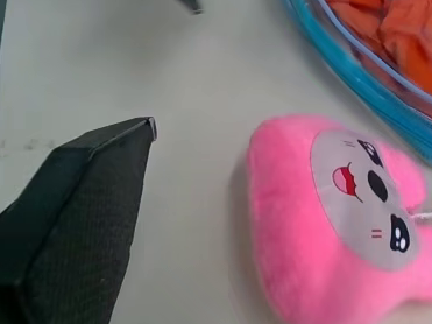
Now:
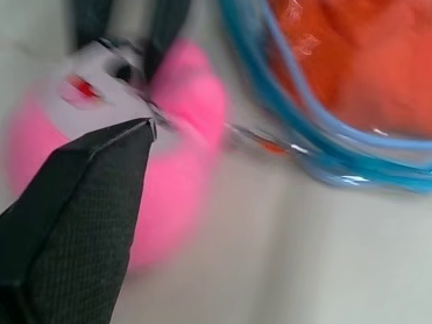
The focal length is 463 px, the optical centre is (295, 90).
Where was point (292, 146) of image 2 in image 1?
hidden
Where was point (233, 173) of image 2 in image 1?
hidden
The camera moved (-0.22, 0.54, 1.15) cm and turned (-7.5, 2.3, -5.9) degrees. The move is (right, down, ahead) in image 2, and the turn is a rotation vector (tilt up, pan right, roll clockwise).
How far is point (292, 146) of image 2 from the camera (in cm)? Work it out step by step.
Same point in image 1: hidden, so can't triangulate
Depth by eye ≈ 21.7 cm
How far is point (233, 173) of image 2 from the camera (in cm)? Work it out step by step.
Same point in image 1: hidden, so can't triangulate
Depth by eye ≈ 20.4 cm
